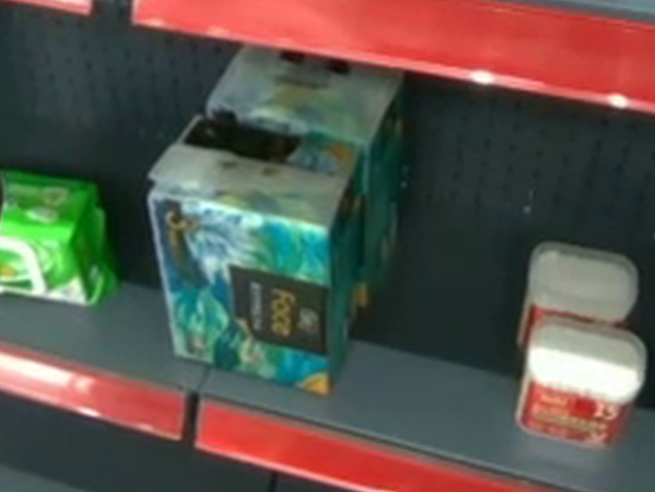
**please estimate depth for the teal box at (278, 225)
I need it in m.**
0.644

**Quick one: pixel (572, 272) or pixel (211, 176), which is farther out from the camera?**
pixel (572, 272)

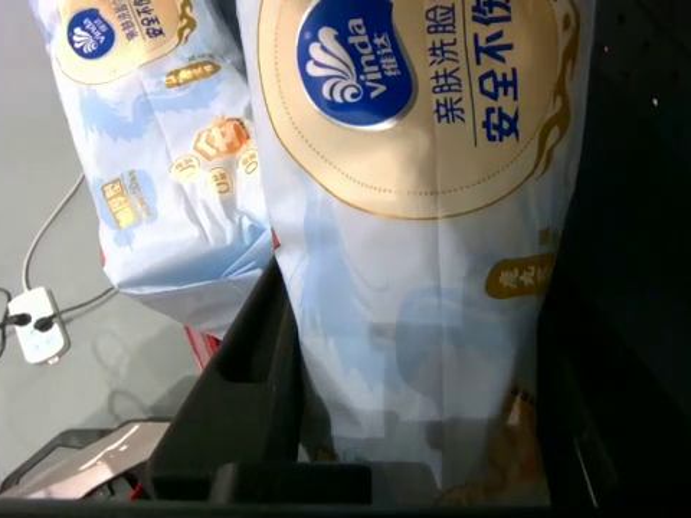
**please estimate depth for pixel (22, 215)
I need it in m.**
1.220

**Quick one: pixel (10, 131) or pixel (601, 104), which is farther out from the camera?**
pixel (10, 131)

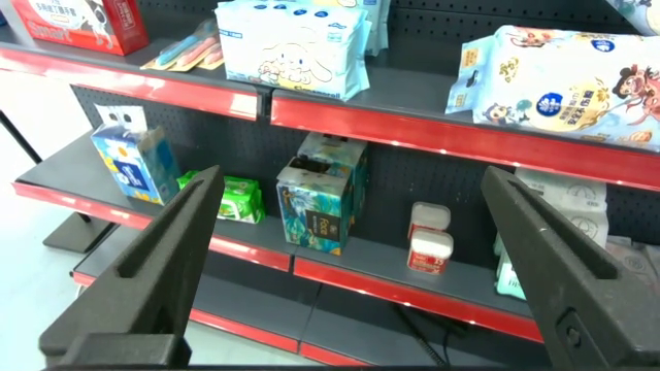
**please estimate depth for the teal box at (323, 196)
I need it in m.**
0.643

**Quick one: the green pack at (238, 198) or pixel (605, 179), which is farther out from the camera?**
green pack at (238, 198)

